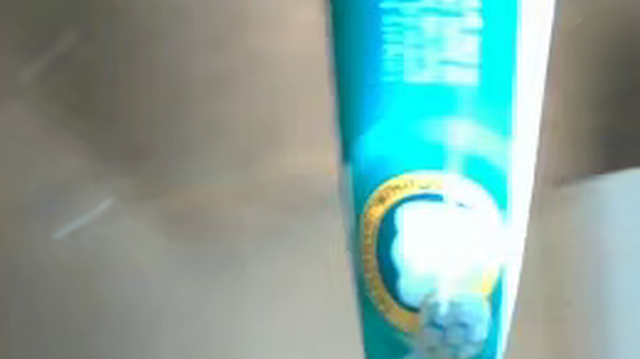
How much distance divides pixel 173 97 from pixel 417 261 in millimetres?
185

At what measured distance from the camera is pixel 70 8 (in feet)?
0.770

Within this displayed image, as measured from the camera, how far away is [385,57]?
6.2cm

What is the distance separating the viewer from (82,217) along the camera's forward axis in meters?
0.227

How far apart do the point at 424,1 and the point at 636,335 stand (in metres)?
0.213

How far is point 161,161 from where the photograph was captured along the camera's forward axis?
0.779 ft

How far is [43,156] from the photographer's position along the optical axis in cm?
22.6

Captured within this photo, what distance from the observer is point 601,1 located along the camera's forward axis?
1.035 ft

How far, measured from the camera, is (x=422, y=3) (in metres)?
0.060

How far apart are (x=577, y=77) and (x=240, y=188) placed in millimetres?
144

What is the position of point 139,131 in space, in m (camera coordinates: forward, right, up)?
(0.237, -0.051, 0.014)

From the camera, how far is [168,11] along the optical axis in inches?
9.67

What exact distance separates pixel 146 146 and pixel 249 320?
5.9 cm

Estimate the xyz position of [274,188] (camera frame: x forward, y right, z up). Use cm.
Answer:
(24.9, -1.3, -0.2)

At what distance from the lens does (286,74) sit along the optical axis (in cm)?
25.7

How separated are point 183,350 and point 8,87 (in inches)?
3.40

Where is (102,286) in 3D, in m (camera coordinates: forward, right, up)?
(0.226, -0.058, -0.029)
